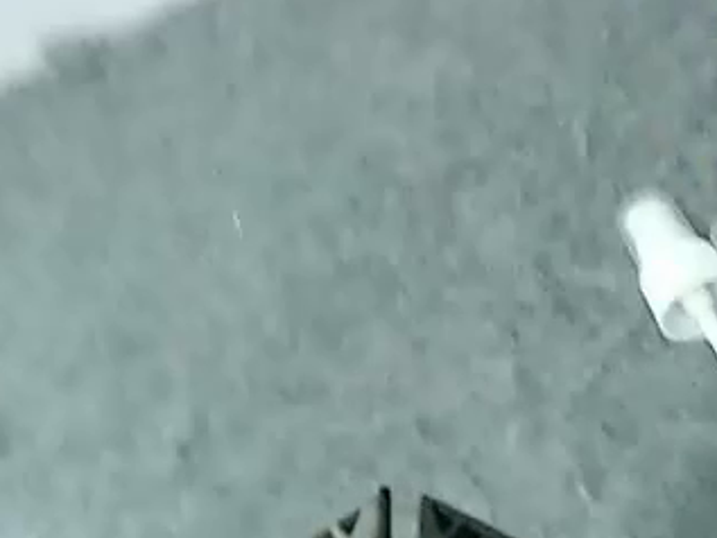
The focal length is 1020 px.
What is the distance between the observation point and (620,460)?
264mm

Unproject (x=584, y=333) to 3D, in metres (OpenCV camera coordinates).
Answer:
(0.066, 0.019, 0.291)

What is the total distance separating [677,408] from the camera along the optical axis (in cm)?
26.4

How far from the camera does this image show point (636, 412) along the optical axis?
0.882 ft

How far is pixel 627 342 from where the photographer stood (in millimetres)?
282

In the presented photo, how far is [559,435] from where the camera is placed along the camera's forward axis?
10.88 inches

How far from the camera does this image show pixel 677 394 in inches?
10.45

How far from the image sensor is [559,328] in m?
0.30

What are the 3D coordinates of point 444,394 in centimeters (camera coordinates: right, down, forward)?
(2.5, 3.8, 30.3)

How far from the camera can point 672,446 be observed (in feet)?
0.85

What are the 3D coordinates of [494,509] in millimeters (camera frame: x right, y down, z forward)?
(37, 66, 273)

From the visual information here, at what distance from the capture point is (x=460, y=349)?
1.015 ft
